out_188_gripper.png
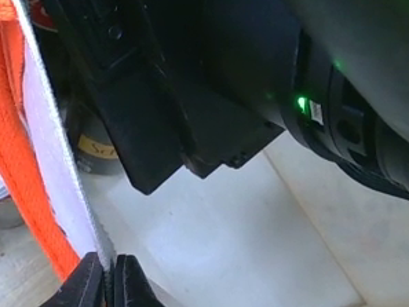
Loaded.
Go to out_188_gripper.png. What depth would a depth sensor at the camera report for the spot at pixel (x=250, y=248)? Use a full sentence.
The distance between the lens and the spot at pixel (x=250, y=248) is 39.6 centimeters.
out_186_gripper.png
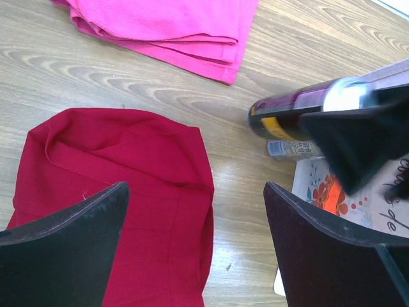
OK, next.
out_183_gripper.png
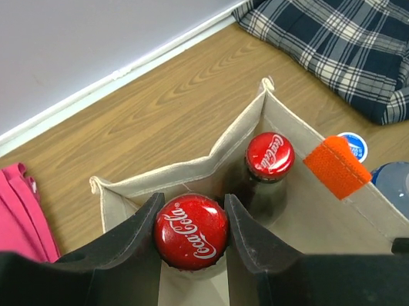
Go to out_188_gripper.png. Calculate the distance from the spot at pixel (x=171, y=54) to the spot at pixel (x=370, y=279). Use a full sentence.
The real-world distance between the spot at pixel (x=171, y=54) and the spot at pixel (x=370, y=279) is approximately 29.0 centimeters.
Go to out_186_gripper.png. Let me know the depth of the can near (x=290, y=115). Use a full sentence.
By my estimate, the can near (x=290, y=115) is 25.3 centimeters from the camera.
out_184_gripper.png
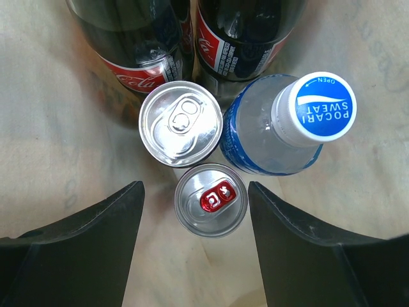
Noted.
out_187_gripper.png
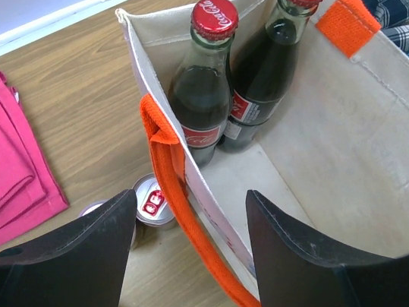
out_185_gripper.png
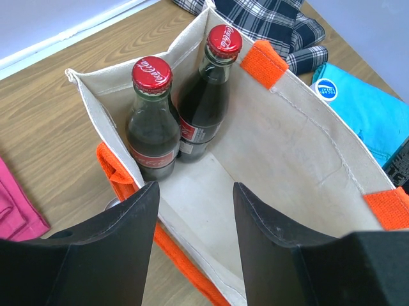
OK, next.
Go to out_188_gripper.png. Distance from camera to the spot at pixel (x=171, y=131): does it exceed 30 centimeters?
no
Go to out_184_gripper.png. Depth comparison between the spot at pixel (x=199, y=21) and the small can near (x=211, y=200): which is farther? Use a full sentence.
Seen from the camera, of the spot at pixel (x=199, y=21) and the small can near (x=211, y=200) the further one is the small can near (x=211, y=200).
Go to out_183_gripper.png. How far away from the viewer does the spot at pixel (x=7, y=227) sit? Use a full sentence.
From where the picture was taken, the spot at pixel (x=7, y=227) is about 42.2 centimeters away.
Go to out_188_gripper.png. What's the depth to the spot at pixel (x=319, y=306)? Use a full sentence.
Measured from the camera, the spot at pixel (x=319, y=306) is 40.1 centimeters away.
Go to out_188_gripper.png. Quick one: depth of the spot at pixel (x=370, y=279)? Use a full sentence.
From where the picture was taken, the spot at pixel (x=370, y=279) is about 38.3 centimeters away.
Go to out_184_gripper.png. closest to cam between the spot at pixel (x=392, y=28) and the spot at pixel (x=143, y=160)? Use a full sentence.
Of the spot at pixel (x=392, y=28) and the spot at pixel (x=143, y=160), nearest the camera position is the spot at pixel (x=392, y=28).
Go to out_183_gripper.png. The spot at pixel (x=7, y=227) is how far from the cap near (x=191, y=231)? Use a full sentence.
The spot at pixel (x=7, y=227) lies at a distance from the cap near (x=191, y=231) of about 43.1 centimeters.
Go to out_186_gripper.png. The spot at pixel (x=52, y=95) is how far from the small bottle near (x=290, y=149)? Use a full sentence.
Measured point to point, the small bottle near (x=290, y=149) and the spot at pixel (x=52, y=95) are 32.4 centimeters apart.
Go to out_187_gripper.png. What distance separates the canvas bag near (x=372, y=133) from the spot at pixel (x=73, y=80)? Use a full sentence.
A string stretched from the canvas bag near (x=372, y=133) to the spot at pixel (x=73, y=80) would measure 41.5 centimeters.
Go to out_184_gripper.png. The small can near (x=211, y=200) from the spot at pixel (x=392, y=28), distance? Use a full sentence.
The vector from the small can near (x=211, y=200) to the spot at pixel (x=392, y=28) has a length of 13.3 centimeters.
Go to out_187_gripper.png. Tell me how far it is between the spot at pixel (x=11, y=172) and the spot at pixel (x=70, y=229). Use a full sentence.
The real-world distance between the spot at pixel (x=11, y=172) and the spot at pixel (x=70, y=229) is approximately 35.1 centimeters.
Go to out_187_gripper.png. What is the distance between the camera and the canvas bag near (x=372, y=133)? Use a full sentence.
In camera coordinates, the canvas bag near (x=372, y=133) has a depth of 27.0 centimeters.
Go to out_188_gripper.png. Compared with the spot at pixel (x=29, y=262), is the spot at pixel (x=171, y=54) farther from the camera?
no
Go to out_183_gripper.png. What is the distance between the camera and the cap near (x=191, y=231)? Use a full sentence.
Along the camera's viewing axis, the cap near (x=191, y=231) is 10.0 centimeters out.
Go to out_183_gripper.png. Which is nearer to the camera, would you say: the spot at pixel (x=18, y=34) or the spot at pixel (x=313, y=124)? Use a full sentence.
Between the spot at pixel (x=18, y=34) and the spot at pixel (x=313, y=124), the lens is nearest to the spot at pixel (x=18, y=34).
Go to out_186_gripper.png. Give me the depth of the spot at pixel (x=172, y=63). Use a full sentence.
Seen from the camera, the spot at pixel (x=172, y=63) lies at a depth of 36.4 centimeters.
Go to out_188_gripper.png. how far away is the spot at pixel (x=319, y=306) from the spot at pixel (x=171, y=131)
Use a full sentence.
Measured in 3D, the distance from the spot at pixel (x=171, y=131) to the spot at pixel (x=319, y=306) is 26.9 centimeters.
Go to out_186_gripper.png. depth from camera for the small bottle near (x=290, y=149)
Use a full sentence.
The camera is separated from the small bottle near (x=290, y=149) by 34.8 centimeters.
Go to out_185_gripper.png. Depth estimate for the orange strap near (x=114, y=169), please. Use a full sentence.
The camera sees the orange strap near (x=114, y=169) at a depth of 19.4 centimeters.
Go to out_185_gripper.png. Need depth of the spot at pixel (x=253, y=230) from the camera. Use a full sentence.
In camera coordinates, the spot at pixel (x=253, y=230) has a depth of 8.5 centimeters.
